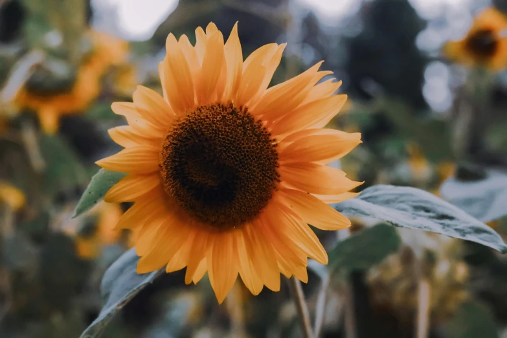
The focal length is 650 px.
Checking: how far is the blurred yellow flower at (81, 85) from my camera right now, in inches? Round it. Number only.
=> 30
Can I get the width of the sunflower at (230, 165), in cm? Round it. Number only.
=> 16
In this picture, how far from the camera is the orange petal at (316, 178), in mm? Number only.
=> 372
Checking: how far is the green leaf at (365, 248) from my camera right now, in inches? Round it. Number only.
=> 18
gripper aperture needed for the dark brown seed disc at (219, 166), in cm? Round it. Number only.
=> 7
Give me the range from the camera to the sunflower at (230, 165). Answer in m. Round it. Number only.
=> 0.39
